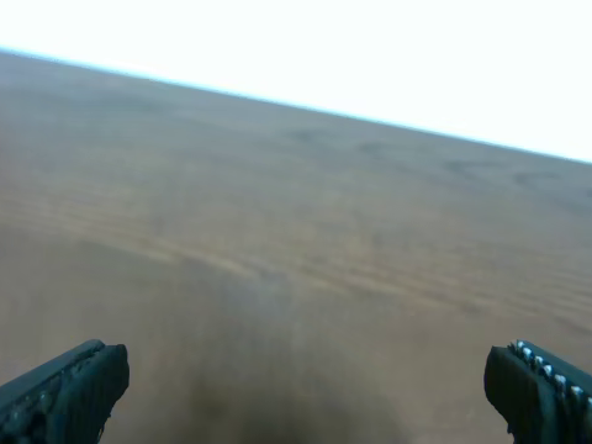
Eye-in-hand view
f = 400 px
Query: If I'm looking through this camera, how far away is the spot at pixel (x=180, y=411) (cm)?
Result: 22.4 centimeters
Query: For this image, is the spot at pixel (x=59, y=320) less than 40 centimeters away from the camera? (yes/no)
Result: Yes
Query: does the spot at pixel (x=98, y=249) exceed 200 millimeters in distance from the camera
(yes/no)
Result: Yes
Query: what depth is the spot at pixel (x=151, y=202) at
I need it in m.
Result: 0.364 meters
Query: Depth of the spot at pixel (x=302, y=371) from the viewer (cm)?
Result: 25.3 centimeters
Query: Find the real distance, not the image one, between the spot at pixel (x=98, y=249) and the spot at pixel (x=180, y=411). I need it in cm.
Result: 15.0 centimeters
